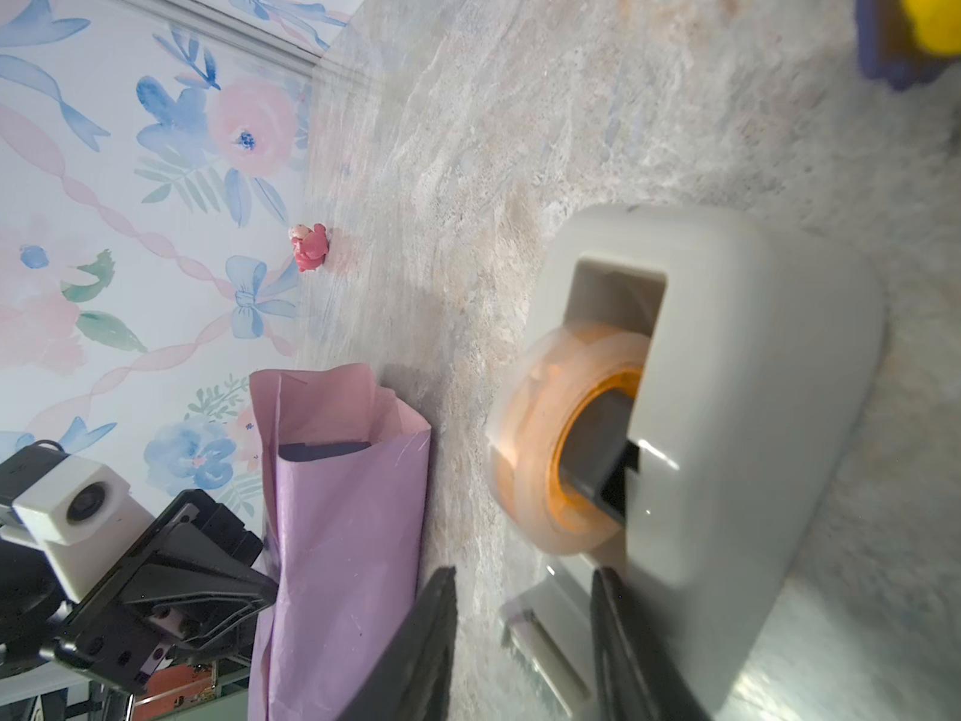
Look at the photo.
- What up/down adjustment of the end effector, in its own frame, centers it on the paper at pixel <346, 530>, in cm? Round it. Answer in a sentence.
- The up/down move of the end effector in its own frame that lines it up with the paper at pixel <346, 530> is 9 centimetres down.
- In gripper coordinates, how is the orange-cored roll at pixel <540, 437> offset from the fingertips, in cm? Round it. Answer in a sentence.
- Shift 0 centimetres right, 4 centimetres up and 0 centimetres back.
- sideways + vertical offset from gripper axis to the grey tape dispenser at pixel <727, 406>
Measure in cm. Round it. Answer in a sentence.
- 3 centimetres right and 5 centimetres up should do it.
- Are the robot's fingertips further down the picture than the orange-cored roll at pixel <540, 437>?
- Yes.
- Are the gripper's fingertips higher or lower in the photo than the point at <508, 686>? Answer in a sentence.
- In the photo, the gripper's fingertips appear higher than the point at <508, 686>.
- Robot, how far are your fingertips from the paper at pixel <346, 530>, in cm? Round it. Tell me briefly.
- 16 centimetres, roughly.
